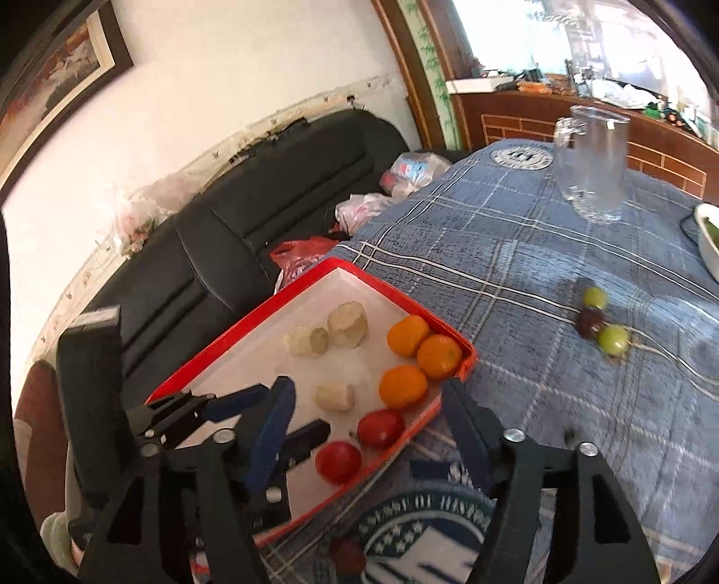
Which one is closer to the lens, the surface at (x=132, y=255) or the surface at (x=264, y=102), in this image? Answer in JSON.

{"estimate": "surface at (x=132, y=255)"}

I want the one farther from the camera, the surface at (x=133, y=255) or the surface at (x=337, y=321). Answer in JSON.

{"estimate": "surface at (x=133, y=255)"}

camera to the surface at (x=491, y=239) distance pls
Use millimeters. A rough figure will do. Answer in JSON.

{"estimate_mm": 260}

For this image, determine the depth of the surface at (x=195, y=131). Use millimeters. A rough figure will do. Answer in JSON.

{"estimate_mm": 784}

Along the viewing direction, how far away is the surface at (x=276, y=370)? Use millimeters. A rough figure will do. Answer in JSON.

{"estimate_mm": 257}

